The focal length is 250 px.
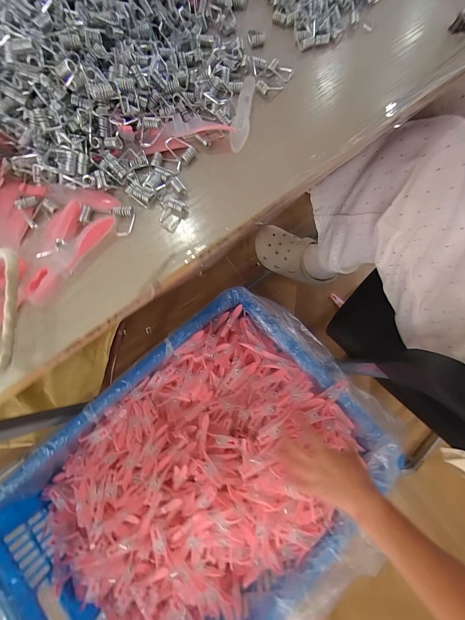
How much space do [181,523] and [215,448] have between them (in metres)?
0.15

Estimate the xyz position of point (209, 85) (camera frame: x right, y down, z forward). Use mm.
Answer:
(-20, -194, 215)

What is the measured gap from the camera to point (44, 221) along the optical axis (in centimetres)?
19.1

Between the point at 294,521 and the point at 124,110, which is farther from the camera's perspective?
the point at 294,521

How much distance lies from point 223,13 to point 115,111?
0.568 ft

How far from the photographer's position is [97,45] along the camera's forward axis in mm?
182

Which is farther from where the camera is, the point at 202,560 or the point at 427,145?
the point at 202,560

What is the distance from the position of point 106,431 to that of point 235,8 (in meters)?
0.65

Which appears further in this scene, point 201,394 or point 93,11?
point 201,394

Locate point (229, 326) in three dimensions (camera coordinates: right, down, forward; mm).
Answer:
(-7, 36, 533)

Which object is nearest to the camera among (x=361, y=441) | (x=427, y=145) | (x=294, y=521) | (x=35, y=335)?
(x=35, y=335)

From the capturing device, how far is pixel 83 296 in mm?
179

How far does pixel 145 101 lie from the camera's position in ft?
0.64

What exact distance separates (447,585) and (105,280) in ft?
1.37

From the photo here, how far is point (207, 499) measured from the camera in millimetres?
460

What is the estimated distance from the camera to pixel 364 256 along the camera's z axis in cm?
43.5

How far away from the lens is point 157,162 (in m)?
0.20

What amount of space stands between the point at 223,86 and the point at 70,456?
0.70m

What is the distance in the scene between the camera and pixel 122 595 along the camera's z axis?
470mm

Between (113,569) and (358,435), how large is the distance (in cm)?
53.9

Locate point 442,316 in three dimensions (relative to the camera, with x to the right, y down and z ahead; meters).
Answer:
(0.284, 0.009, 0.337)

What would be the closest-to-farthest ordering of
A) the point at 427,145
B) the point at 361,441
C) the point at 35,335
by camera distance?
the point at 35,335 < the point at 427,145 < the point at 361,441

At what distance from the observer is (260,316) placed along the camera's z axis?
1.692ft
